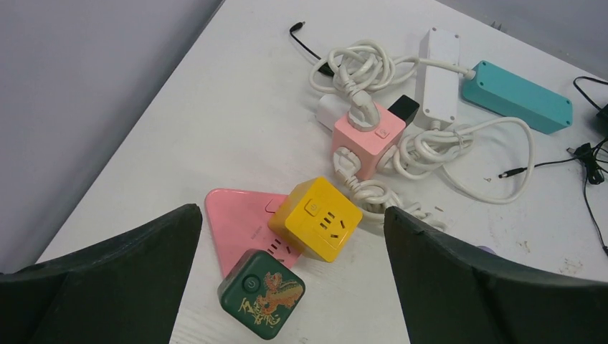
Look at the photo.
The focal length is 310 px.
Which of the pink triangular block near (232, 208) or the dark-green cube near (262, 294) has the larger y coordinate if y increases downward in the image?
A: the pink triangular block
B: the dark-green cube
B
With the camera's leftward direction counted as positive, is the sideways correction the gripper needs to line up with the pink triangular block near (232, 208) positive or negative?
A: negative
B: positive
B
